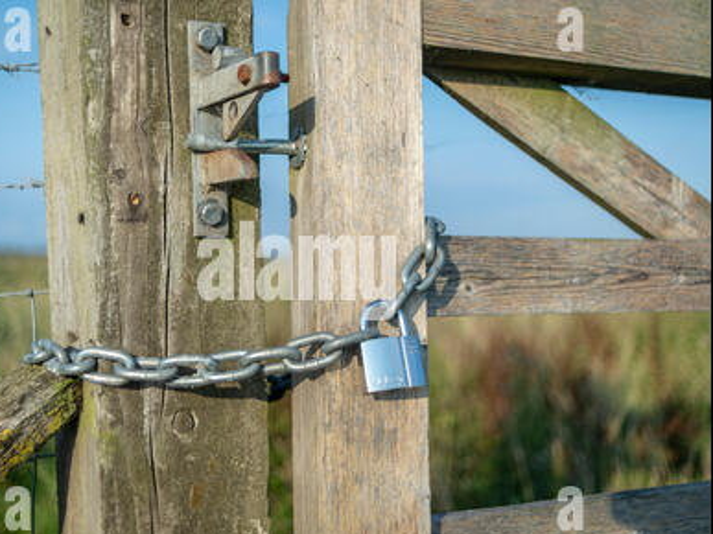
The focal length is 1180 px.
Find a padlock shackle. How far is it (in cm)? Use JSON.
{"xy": [385, 304], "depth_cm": 83.6}
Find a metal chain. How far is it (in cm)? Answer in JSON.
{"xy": [240, 361], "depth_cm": 79.8}
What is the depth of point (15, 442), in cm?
78.6
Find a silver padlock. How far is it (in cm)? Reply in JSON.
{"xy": [391, 354], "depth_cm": 82.0}
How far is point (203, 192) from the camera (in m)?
0.806
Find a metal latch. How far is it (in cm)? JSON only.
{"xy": [225, 120], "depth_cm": 79.4}
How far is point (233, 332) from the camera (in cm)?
82.2
